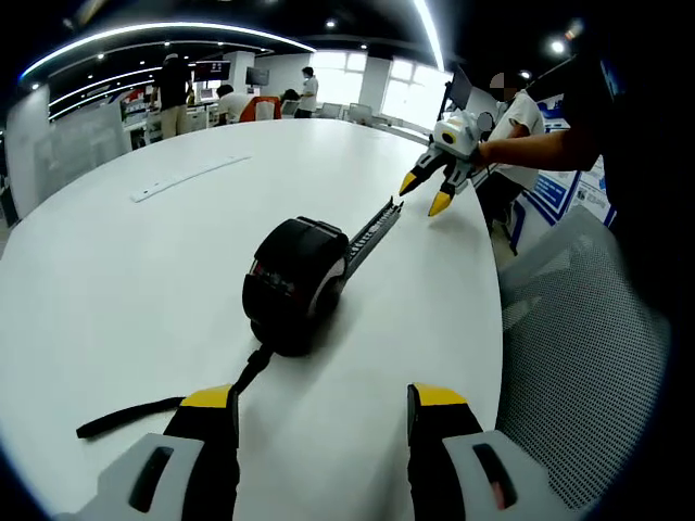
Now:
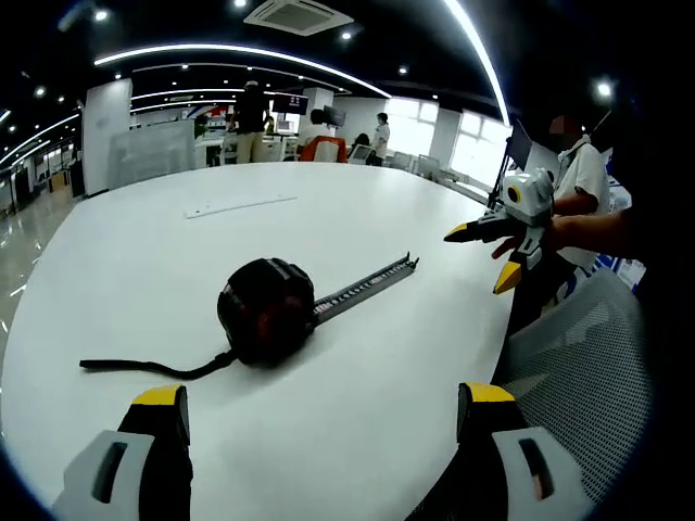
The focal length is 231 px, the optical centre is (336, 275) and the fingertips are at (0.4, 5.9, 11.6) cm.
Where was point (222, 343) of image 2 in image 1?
[247, 340]
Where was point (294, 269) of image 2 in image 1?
[328, 226]
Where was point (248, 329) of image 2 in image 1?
[293, 313]
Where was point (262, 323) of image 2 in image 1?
[314, 300]
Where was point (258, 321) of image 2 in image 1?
[312, 299]
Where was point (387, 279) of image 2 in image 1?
[382, 226]
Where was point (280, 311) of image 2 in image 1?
[328, 279]
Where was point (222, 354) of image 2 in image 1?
[254, 353]
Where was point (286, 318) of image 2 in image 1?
[329, 288]
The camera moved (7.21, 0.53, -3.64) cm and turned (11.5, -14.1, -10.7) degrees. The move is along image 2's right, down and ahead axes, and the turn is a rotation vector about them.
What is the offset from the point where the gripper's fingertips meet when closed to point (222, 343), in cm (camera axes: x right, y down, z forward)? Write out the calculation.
Match in image 1: (247, 340)
Lens distortion: too large to triangulate
Estimated depth ≈ 20.4 cm
Right of the camera ≈ -11.5 cm
Down from the camera ≈ 6.8 cm
From the fingertips = (right, down, depth) - fingertips = (-11.5, 6.8, 20.4) - (0.4, 5.9, 11.6) = (-11.9, 0.9, 8.8) cm
Between the fingers? no
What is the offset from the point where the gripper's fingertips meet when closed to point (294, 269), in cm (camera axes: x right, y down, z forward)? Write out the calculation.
Match in image 1: (328, 226)
Lens distortion: small
With the camera's turn undone = (328, 226) rotated by (-11.5, 14.1, 10.7) degrees = (390, 277)
Disparity in x = 390 - 294 = 96 px
Pixels from centre = 390 - 336 = 54 px
Depth = (focal length · move right - pixels from centre · move ahead) / disparity = (231 · 7.21 - 54 · (-3.64)) / 96 = (1665.51 - (-196.56)) / 96 = 1862.07 / 96 = 19.4 cm
Right of the camera = (x - centre x) · depth / focal length = (294 - 336) · 19.4 / 231 = -3.5 cm
Down from the camera = (y - centre y) · depth / focal length = (269 - 275) · 19.4 / 231 = -0.5 cm
From the fingertips = (right, down, depth) - fingertips = (-3.5, -0.5, 19.4) - (0.4, 5.9, 11.6) = (-3.9, -6.4, 7.8) cm
Between the fingers? no
